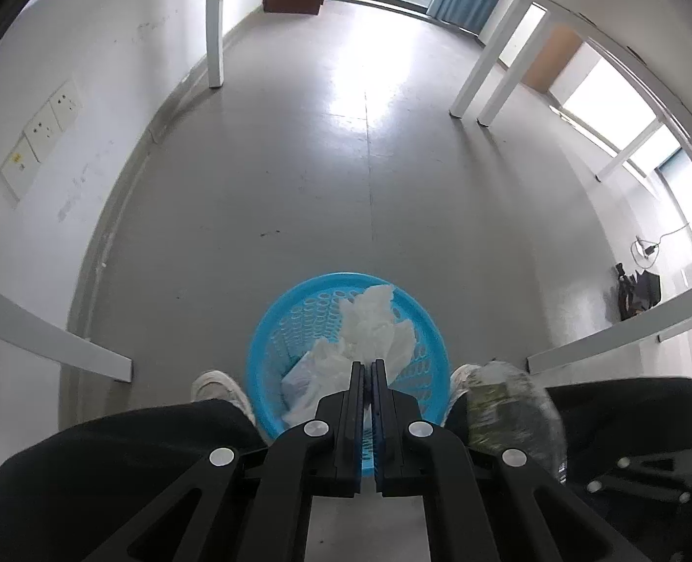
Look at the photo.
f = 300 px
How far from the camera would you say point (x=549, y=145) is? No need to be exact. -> approximately 1313 mm
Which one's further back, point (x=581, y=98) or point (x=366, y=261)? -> point (x=581, y=98)
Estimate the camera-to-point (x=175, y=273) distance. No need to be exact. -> approximately 623 mm
